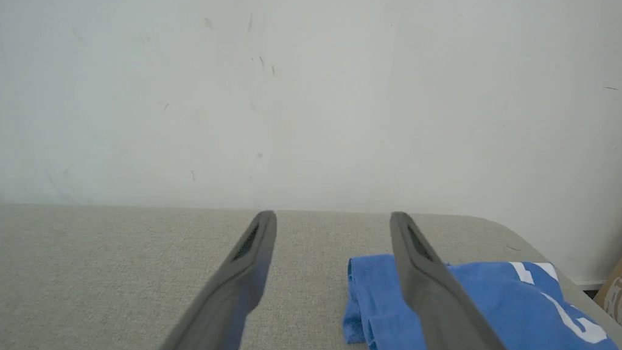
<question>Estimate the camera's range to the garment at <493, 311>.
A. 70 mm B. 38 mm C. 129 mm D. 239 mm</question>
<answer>D.</answer>
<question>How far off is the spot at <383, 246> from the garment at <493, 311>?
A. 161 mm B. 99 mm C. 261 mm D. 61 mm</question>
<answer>A.</answer>
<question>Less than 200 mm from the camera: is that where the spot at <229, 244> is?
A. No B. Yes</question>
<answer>A.</answer>
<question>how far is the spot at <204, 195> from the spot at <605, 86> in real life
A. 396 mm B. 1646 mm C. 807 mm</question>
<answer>C.</answer>
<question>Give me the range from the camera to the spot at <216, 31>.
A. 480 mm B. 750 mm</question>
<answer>A.</answer>
